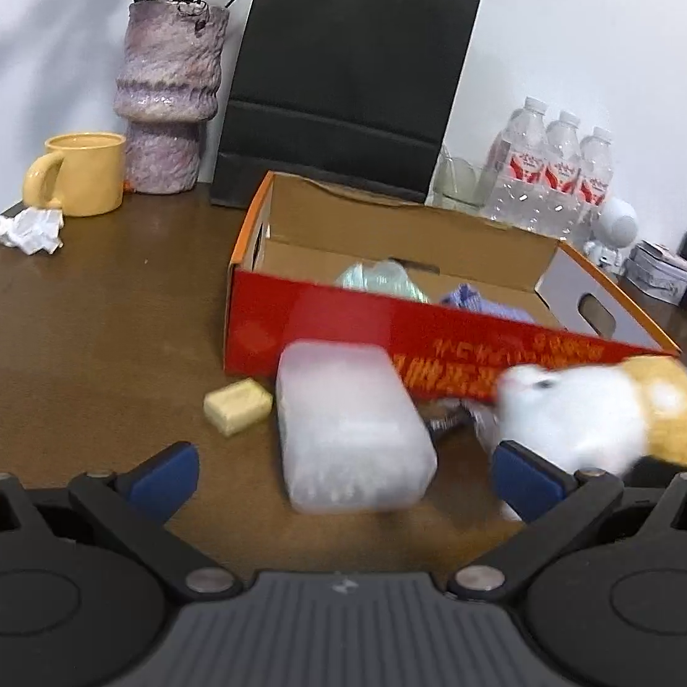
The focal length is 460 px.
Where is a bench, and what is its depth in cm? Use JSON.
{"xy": [40, 350], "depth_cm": 24.6}
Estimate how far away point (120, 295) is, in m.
0.320
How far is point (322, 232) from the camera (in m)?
0.451
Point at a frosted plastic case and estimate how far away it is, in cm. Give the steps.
Position in the image: (355, 425)
Endpoints: (279, 431), (422, 419)
Span in the image = sqrt((422 - 279)^2 + (431 - 419)^2) = 144 px
Real span ≈ 6.7 cm
Depth = focal length * real span / span in the image = 460 * 6.7 / 144 = 21.4 cm
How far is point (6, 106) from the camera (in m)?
0.516
